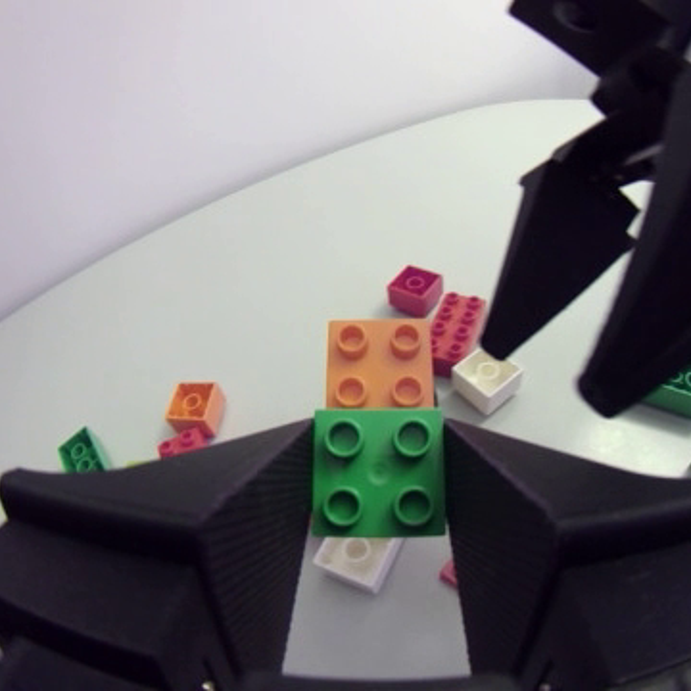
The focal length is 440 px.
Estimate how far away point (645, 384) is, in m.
0.076
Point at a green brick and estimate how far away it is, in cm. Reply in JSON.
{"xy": [379, 471], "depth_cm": 9.9}
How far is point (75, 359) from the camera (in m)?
0.347
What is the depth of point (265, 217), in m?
0.486
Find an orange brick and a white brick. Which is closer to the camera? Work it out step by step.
Orange brick: at (377, 365), depth ≈ 13.0 cm
White brick: at (352, 559), depth ≈ 18.3 cm
Compare the depths: 13.0 < 18.3
Answer: orange brick
